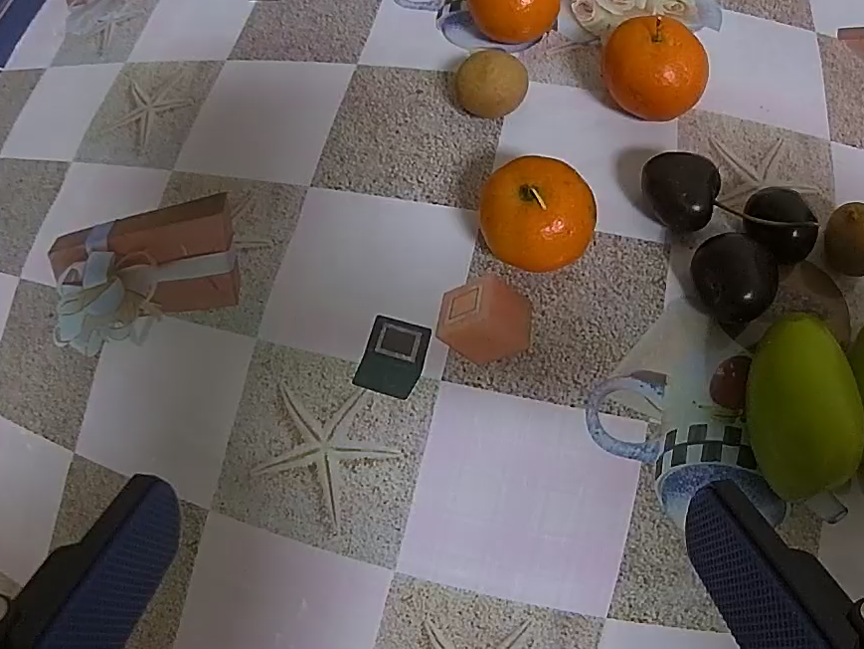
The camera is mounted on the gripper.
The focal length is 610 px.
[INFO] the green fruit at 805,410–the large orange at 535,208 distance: 10 centimetres
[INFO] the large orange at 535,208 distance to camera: 18 centimetres
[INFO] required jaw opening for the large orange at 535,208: 4 centimetres
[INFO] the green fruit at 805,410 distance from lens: 14 centimetres
